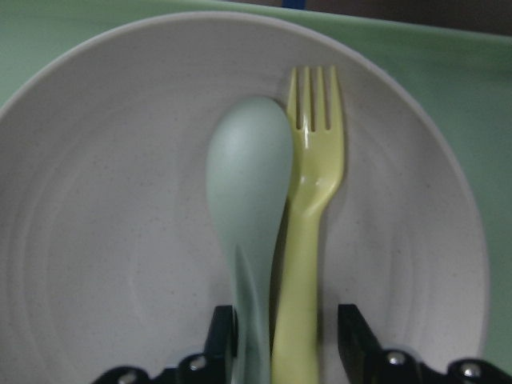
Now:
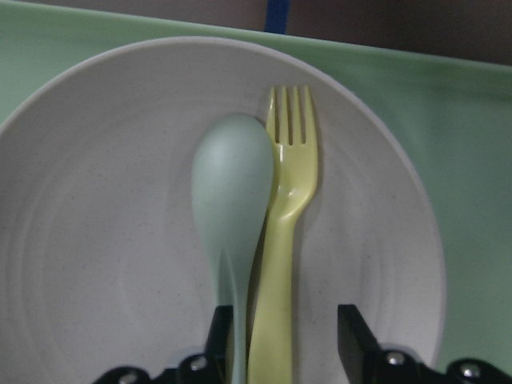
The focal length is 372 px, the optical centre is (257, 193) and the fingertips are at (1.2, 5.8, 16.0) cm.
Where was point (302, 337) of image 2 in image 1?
[328, 338]
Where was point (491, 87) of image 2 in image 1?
out of view
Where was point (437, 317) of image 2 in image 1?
[479, 316]
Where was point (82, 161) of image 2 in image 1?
[86, 152]
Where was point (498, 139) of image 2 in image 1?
out of view
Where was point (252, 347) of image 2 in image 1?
[275, 348]
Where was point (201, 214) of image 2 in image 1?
[217, 208]
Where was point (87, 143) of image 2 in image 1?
[92, 132]
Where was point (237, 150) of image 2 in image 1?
[256, 136]
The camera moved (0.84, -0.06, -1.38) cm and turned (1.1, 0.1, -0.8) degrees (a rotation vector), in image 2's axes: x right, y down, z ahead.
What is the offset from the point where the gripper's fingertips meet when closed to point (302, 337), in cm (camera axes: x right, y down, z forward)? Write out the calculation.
Same point in image 1: (328, 338)
Lens distortion: small
Corrected for the turn = (328, 338) rotated by (-1.1, -0.1, 0.8) degrees = (326, 347)
Disparity in x = 326 - 302 = 24 px
Pixels from centre = 326 - 257 = 69 px
Depth = (focal length * move right - pixels from centre * move ahead) / disparity = (372 * 0.84 - 69 * (-1.38)) / 24 = (312.48 - (-95.22)) / 24 = 407.7 / 24 = 17.0 cm
Right of the camera = (x - centre x) * depth / focal length = (302 - 257) * 17.0 / 372 = 2.1 cm
Down from the camera = (y - centre y) * depth / focal length = (337 - 193) * 17.0 / 372 = 6.6 cm
Offset = (right, down, depth) - fingertips = (2.1, 6.6, 17.0) - (1.2, 5.8, 16.0) = (0.9, 0.8, 1.0) cm
Would the fingertips close on that exact spot? maybe
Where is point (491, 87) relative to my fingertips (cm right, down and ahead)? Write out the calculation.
Same point in image 1: out of view, so can't triangulate
Estimated depth: about 17.7 cm
Right of the camera = (x - centre x) * depth / focal length = (491 - 257) * 17.7 / 372 = 11.1 cm
Down from the camera = (y - centre y) * depth / focal length = (87 - 193) * 17.7 / 372 = -5.0 cm
Offset = (right, down, depth) - fingertips = (11.1, -5.0, 17.7) - (1.2, 5.8, 16.0) = (9.9, -10.8, 1.7) cm
Would the fingertips close on that exact spot? no
